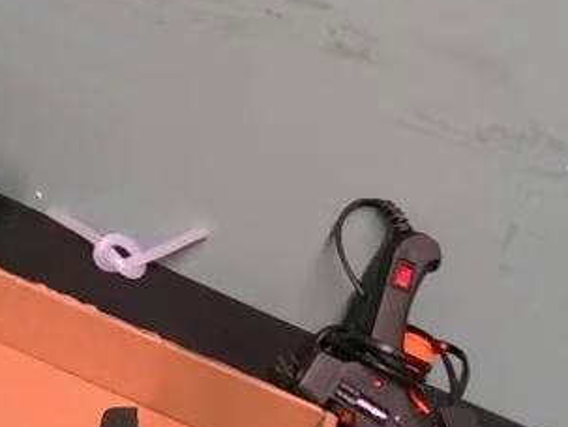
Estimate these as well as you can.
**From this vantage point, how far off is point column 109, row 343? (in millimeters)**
Somewhere near 329 millimeters.

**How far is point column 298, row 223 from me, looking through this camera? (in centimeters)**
The depth is 40.0 centimeters.

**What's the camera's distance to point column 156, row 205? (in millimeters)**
That's 419 millimeters.

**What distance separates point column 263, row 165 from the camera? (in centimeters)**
It's about 39.1 centimeters away.

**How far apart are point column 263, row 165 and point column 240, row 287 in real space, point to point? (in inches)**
Roughly 3.1 inches.

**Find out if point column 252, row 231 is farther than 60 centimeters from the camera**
no

